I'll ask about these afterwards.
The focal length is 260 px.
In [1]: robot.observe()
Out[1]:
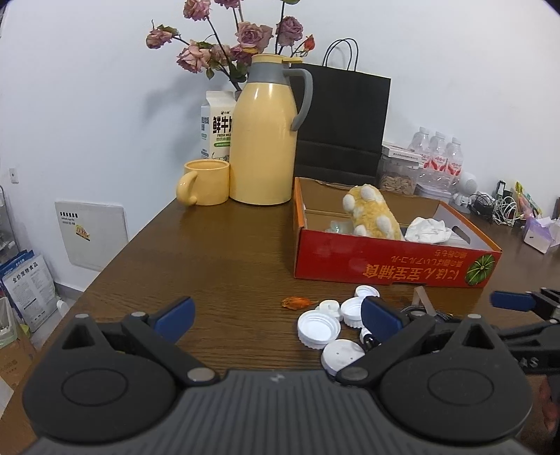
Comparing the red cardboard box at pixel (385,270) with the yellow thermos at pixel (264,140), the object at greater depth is the yellow thermos.
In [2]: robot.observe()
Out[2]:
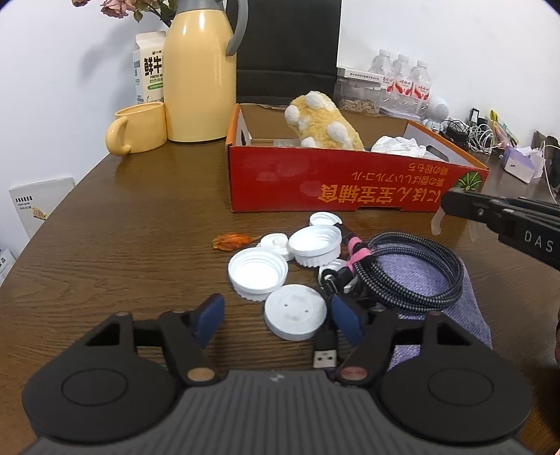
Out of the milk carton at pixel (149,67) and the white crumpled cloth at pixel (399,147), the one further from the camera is the milk carton.
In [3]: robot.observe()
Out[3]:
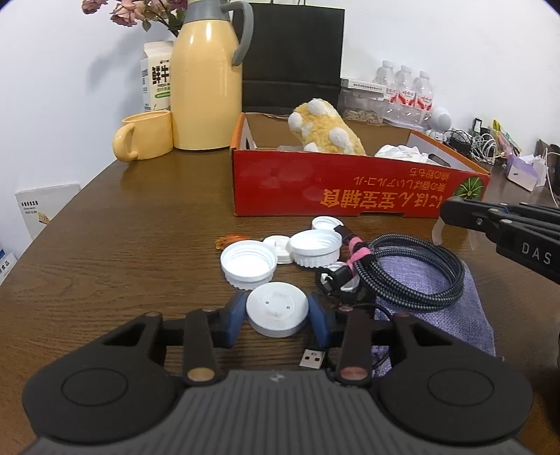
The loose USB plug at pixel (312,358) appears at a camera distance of 0.138 meters.
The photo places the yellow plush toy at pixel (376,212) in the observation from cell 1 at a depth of 0.310 meters.
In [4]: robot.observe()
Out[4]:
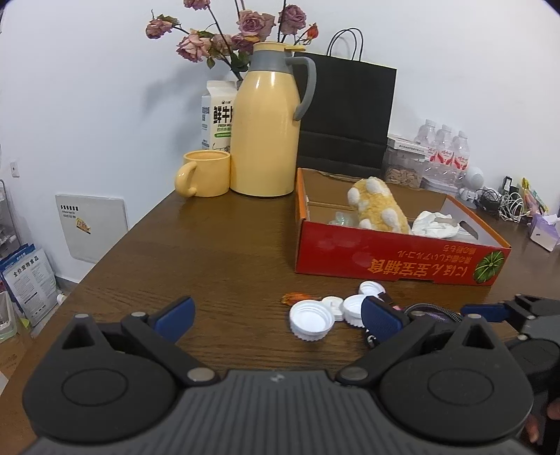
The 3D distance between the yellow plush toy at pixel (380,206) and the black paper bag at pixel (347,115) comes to 0.379 meters.
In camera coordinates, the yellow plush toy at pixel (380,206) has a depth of 0.290 meters.
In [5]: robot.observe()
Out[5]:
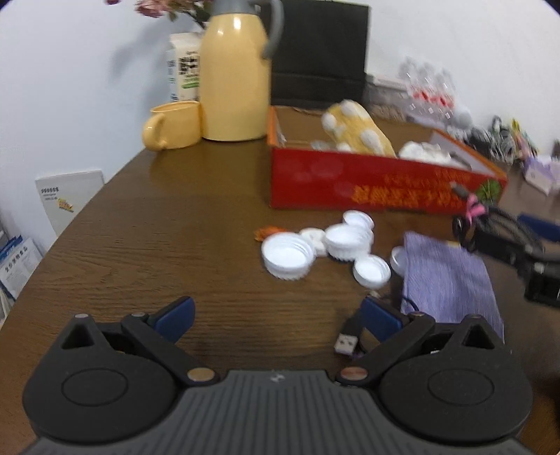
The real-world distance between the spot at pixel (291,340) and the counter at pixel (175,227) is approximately 0.164 meters.
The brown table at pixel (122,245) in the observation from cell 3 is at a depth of 0.220 meters.
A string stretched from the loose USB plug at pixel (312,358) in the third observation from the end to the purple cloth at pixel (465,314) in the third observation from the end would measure 0.113 meters.
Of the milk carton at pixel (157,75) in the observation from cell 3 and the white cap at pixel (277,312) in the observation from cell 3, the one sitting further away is the milk carton.
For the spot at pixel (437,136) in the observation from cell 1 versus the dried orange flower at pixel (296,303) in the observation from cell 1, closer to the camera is the dried orange flower at pixel (296,303) in the observation from cell 1.
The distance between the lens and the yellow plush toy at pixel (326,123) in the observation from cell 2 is 0.234 meters.
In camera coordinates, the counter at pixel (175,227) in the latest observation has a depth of 0.253 meters.
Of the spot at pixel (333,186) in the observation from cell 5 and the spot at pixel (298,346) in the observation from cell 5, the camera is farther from the spot at pixel (333,186) in the observation from cell 5.
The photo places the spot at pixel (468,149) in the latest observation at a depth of 0.332 meters.
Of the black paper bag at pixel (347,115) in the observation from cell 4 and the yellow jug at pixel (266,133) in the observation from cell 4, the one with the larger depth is the black paper bag.
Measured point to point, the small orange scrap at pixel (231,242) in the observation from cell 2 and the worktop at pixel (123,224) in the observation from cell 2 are 0.129 meters apart.
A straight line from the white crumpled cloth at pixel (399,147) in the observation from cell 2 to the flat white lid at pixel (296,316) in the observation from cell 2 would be 0.275 meters long.
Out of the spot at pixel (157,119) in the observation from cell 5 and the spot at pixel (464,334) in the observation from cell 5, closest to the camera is the spot at pixel (464,334) in the observation from cell 5.
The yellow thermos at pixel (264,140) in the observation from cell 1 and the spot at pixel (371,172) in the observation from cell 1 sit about 0.311 meters from each other.
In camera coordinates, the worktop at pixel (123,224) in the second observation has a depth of 0.241 meters.
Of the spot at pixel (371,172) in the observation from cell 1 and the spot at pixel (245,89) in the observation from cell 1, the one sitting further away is the spot at pixel (371,172) in the observation from cell 1.
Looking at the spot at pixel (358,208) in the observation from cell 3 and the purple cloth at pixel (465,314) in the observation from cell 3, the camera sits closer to the purple cloth at pixel (465,314) in the observation from cell 3.
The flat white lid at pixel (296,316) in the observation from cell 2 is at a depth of 0.159 meters.
